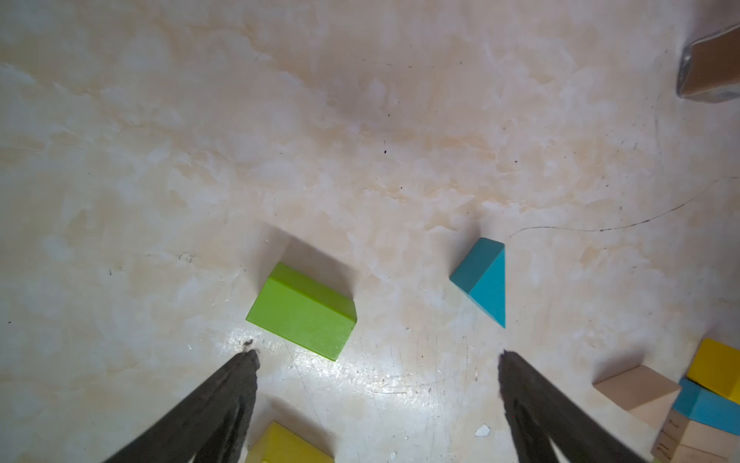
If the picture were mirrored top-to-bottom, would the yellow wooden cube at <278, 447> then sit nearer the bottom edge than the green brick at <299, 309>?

no

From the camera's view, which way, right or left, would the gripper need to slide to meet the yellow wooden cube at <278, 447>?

left

